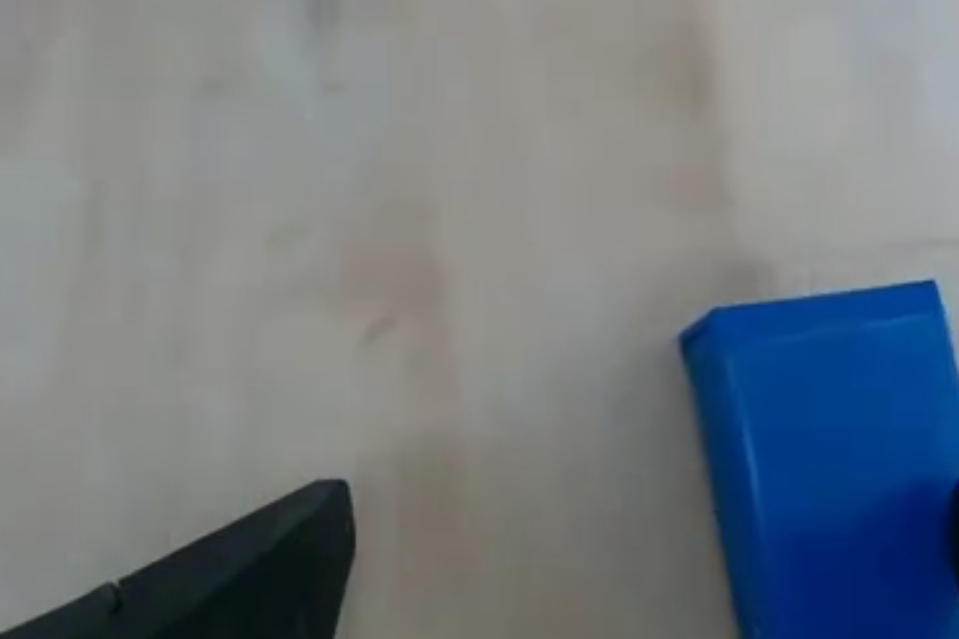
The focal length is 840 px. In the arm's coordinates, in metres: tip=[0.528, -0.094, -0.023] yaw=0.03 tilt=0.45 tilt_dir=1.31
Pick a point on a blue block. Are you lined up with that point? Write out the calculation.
Blue block: pixel (846, 511)
Going straight down, the gripper lands at: (625, 500)
Gap right in the picture: about 0.026 m
Gap up in the picture: about -0.001 m
Picture right, in the arm's axes = (cos(yaw), sin(yaw)) = (cos(0.03), sin(0.03)) = (1.000, 0.030)
Picture up, in the arm's axes = (-sin(yaw), cos(yaw)) = (-0.030, 1.000)
Move = gap right * picture right + gap up * picture up = 0.026 * (1.000, 0.030) + (-0.001) * (-0.030, 1.000) = (0.026, 0.000) m
Target = tip + move = (0.528, -0.094) + (0.026, 0.000) = (0.554, -0.094) m
Length of the move = sqrt(0.026^2 + 0.000^2) = 0.026 m
Lined up (within 0.02 m)? 0.026 >= 0.02, so no
